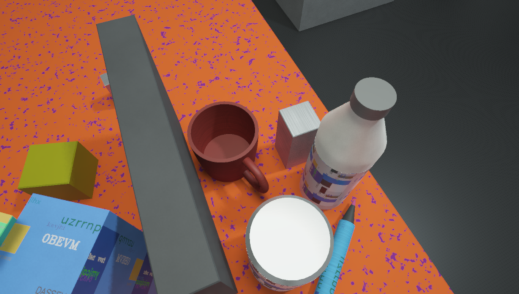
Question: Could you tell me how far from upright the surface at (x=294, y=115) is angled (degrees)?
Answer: 90 deg

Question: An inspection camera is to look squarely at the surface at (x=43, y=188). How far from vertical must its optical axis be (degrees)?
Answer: 89 deg

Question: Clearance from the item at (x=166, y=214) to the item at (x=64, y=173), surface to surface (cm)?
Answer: 8.3 cm

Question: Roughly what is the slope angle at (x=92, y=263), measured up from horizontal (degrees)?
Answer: 90 deg

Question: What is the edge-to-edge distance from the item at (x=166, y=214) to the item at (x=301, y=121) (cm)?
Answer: 11.0 cm

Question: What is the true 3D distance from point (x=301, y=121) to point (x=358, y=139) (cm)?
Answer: 9.9 cm

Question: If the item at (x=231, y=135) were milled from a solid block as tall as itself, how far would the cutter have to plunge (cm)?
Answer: 6.3 cm

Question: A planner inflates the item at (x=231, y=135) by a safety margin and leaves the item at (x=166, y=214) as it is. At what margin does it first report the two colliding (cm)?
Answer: 0.5 cm

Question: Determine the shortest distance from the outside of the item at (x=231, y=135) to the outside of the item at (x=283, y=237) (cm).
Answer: 2.8 cm

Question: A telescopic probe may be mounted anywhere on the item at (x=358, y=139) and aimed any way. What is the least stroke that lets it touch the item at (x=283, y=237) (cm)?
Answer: 3.5 cm

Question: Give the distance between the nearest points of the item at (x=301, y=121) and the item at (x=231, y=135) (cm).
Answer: 2.5 cm

